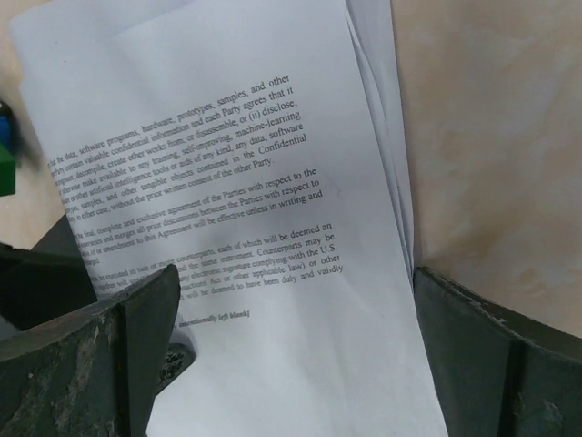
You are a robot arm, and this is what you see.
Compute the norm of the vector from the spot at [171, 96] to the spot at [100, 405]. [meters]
0.119 m.
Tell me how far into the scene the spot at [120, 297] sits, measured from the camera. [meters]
0.113 m.
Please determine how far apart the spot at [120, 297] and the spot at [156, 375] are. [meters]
0.031 m.
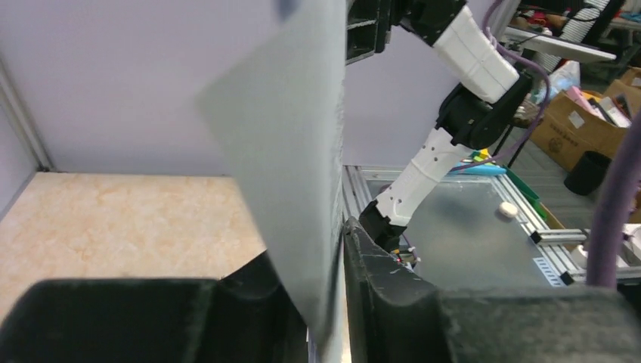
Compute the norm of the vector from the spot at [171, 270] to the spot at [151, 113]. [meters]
0.375 m.
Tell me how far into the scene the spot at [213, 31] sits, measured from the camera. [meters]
0.670 m.
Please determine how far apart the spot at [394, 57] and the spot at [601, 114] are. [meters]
2.639 m.
